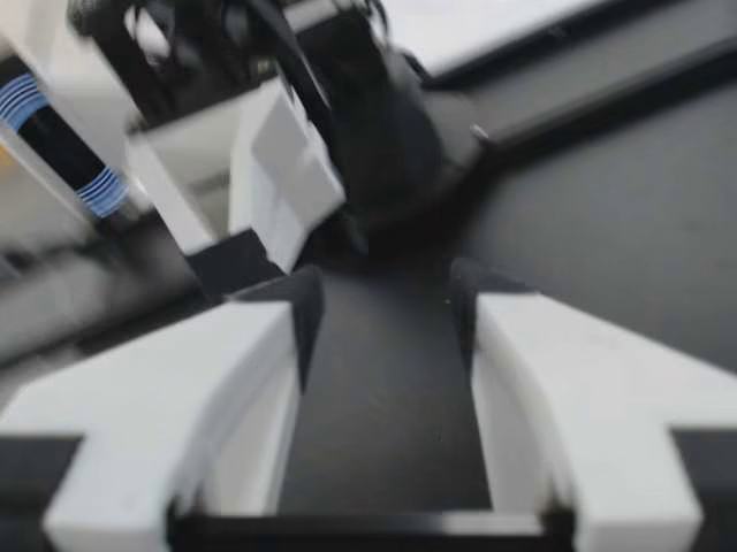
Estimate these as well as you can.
The point at 475,116 is at a depth of 681 mm.
Judging by eye, the point at 595,75 is 664 mm from the camera.
Judging by eye, the point at 381,367 is 501 mm from the camera.
